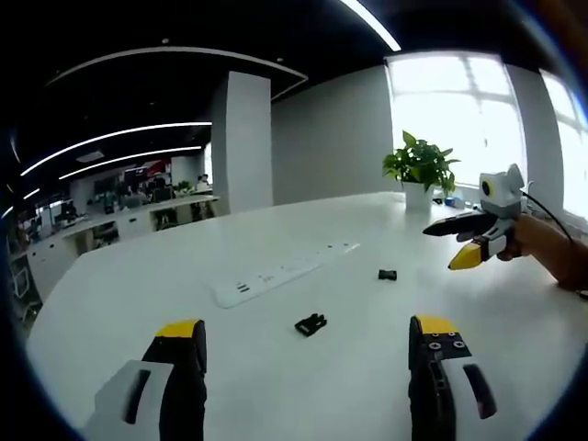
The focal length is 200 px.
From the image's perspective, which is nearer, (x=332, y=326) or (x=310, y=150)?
(x=332, y=326)

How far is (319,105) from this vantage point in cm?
252.7

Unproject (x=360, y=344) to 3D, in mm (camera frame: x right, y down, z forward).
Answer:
(54, 108, 157)

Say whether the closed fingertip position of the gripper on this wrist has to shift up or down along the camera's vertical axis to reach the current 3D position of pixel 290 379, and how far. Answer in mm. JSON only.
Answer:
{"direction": "down", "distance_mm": 69}

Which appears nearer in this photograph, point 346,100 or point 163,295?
point 163,295

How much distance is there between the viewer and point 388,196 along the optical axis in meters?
1.341

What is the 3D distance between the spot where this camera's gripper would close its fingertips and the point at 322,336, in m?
0.075

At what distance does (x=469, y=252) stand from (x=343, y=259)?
219 mm

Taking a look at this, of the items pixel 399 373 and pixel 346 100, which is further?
pixel 346 100

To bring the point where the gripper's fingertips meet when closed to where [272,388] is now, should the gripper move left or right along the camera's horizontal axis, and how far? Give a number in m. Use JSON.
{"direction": "left", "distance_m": 0.022}

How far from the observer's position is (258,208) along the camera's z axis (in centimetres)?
265.7

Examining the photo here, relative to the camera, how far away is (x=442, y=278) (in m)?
0.246

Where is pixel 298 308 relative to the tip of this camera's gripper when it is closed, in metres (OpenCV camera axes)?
(-0.004, 0.041, 0.096)

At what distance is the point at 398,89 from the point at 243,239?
265.9 centimetres

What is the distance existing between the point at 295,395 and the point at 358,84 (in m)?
2.952

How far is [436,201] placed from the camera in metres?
1.046

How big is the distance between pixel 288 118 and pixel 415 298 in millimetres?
3489

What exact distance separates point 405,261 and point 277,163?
3.489 metres

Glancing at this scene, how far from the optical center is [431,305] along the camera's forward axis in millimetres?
194

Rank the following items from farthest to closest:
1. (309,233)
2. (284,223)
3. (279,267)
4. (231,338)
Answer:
1. (284,223)
2. (309,233)
3. (279,267)
4. (231,338)

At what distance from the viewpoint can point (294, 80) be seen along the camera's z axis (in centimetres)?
251.4

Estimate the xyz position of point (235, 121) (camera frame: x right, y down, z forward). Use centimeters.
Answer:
(-87.5, -141.7, 212.0)

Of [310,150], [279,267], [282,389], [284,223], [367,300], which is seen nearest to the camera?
[282,389]

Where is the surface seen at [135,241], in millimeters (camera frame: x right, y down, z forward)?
(-592, 34, 497)

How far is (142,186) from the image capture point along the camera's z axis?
10.599ft

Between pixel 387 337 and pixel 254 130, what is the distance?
2715 millimetres

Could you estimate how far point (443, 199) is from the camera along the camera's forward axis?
107.8cm
